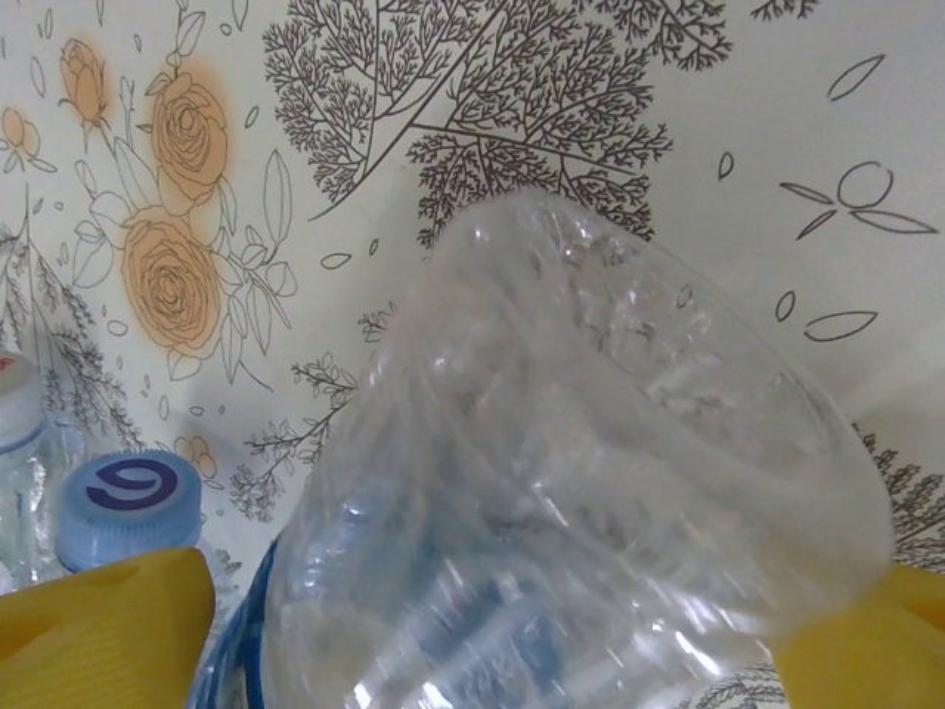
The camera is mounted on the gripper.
Straight-line range from the fingertips to the flower-printed table cover located at (234, 176): 10.6 cm.
